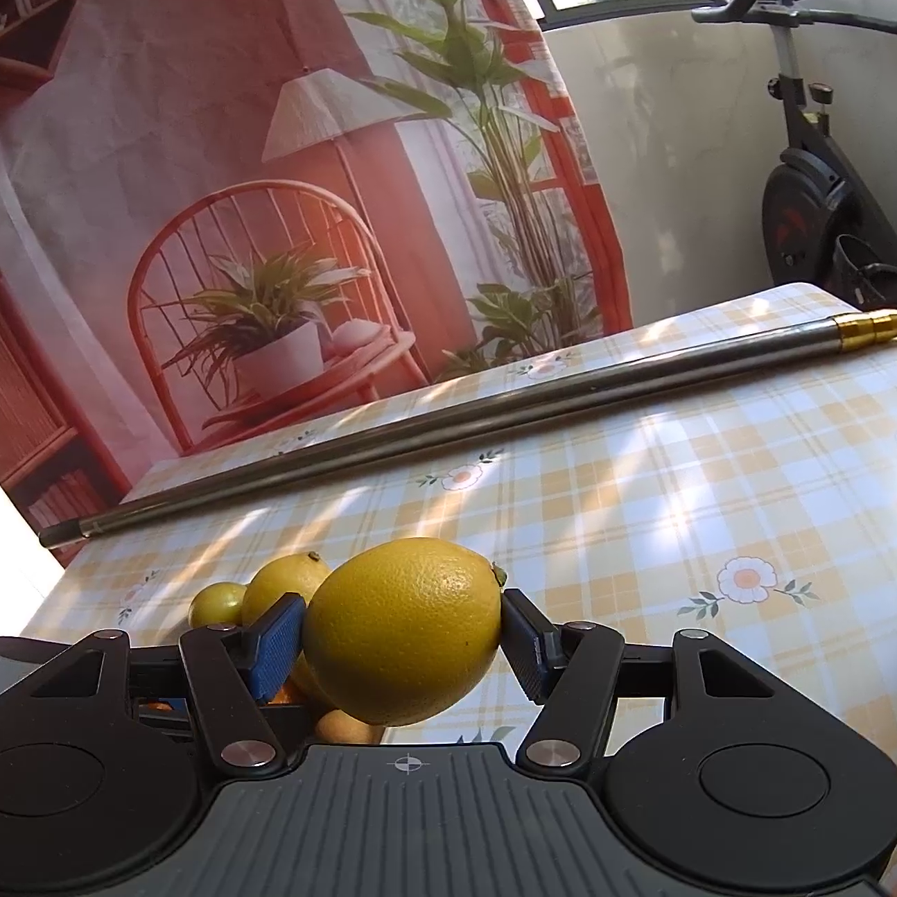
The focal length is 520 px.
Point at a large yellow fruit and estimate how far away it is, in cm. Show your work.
Position in the image: (400, 632)
Opposite edges: (303, 631), (499, 631)
Size in the image = 499 - 303 = 196 px
True size: about 4.6 cm
Depth = focal length * true size / size in the image = 520 * 4.6 / 196 = 12.2 cm
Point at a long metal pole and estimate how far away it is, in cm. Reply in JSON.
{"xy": [554, 401], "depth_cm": 37.7}
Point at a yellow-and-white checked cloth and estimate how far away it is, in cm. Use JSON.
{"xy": [800, 514], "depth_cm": 21.5}
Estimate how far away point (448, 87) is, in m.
0.688
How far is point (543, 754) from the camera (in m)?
0.057
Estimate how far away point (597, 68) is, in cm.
93.7
